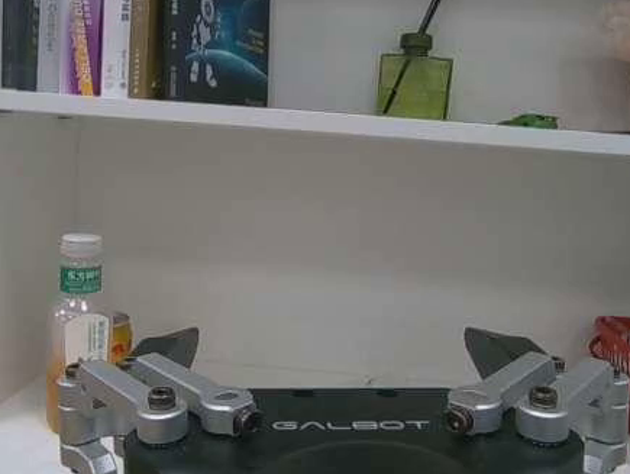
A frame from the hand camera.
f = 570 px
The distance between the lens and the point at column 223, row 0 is 62 centimeters.
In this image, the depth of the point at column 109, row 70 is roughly 57 centimeters.
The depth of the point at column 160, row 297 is 79 centimeters.
